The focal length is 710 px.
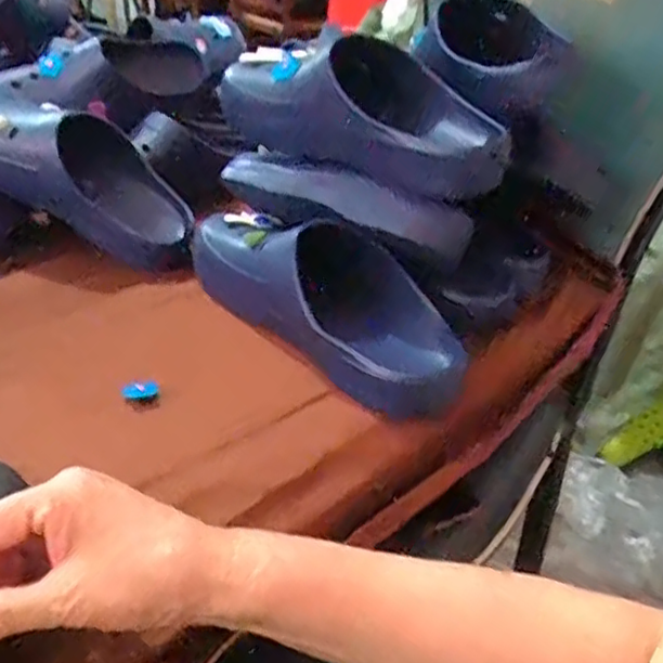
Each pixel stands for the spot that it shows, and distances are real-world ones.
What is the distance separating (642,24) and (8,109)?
662 mm

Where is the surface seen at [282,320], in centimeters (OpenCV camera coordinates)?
(-4.0, -0.9, 57.6)

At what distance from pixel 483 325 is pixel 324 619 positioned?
37.1 cm

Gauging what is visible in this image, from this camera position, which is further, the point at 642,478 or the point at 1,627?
the point at 642,478

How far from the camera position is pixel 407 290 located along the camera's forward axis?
58.9 centimetres

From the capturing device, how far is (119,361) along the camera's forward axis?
0.716m

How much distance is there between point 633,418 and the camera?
137.9 centimetres

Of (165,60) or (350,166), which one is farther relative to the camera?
(165,60)

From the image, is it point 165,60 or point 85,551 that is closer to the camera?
point 85,551

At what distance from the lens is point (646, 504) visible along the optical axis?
4.261 feet

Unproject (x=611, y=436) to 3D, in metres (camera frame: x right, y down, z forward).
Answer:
(0.547, 0.204, 1.384)

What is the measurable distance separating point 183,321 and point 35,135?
0.731ft

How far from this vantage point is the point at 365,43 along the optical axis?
0.638 m

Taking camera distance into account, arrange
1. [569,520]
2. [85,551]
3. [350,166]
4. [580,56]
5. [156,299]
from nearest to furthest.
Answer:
[85,551], [350,166], [156,299], [580,56], [569,520]

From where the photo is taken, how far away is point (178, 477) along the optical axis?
44.0 cm

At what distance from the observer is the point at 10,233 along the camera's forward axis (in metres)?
0.684

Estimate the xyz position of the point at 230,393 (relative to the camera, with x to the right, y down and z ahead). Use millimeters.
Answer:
(-110, 67, 766)

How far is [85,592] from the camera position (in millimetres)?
287

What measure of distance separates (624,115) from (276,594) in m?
0.838

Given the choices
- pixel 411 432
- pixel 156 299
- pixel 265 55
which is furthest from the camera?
pixel 156 299

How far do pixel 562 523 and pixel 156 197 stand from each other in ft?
3.080

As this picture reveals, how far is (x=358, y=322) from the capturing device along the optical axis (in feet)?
1.874

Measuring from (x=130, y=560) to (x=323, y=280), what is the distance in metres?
0.313
